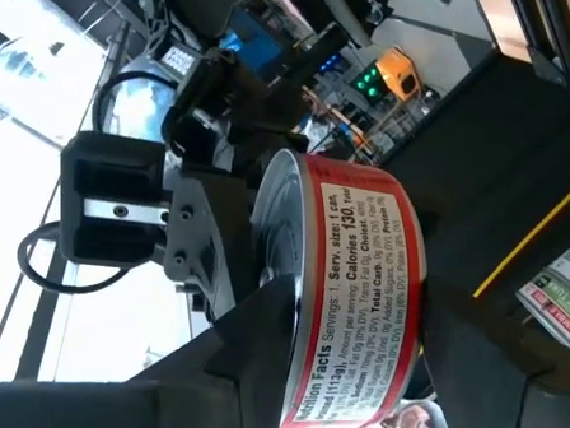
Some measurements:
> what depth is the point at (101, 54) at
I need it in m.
Roughly 4.436 m from the viewpoint.
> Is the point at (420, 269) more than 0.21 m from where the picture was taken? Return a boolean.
false
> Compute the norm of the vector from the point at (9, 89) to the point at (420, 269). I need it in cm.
473.7 cm
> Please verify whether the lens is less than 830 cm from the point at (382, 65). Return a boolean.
true
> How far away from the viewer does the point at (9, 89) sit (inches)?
Looks like 155.6 in.
